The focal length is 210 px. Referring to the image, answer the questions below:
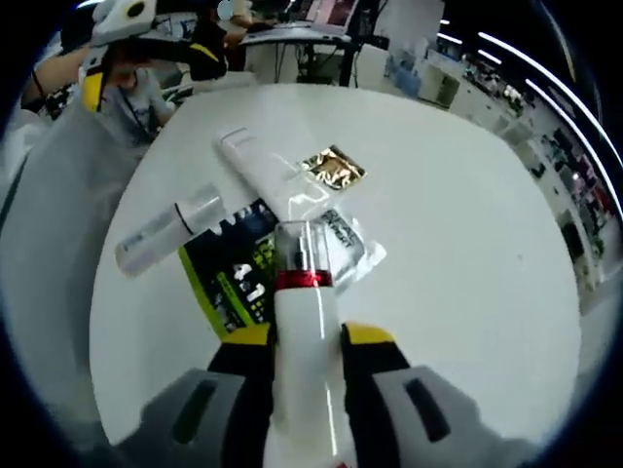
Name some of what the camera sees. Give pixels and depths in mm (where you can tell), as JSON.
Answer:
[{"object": "tube", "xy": [263, 174], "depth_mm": 184}, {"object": "clear sachet", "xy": [349, 239]}]

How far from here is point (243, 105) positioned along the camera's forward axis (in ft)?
1.04

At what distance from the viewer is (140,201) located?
0.19m

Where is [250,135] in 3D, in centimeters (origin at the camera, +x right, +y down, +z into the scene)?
(-7.1, -11.8, 21.9)

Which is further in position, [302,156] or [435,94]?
[435,94]

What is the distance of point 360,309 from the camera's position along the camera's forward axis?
15.3 centimetres

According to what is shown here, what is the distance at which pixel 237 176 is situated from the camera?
214 millimetres

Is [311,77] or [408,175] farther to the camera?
[311,77]

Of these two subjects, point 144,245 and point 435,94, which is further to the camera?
point 435,94

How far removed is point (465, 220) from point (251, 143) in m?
0.29

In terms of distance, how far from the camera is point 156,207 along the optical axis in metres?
0.19

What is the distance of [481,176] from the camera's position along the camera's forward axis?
284 millimetres

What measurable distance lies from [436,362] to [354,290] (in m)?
0.11

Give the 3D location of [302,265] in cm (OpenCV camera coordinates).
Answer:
(-0.5, 2.1, 13.0)

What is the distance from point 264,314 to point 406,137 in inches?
13.53

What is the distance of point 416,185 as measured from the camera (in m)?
0.24

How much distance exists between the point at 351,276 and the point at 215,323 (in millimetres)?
118

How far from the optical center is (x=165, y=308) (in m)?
0.14
